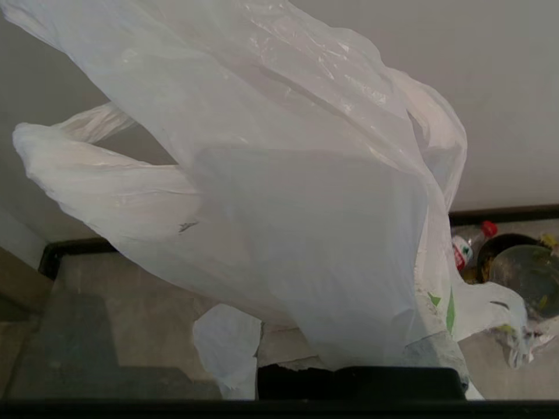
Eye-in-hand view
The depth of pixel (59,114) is 563 mm.
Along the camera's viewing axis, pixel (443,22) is 443 mm out.
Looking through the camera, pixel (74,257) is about 880 mm away.
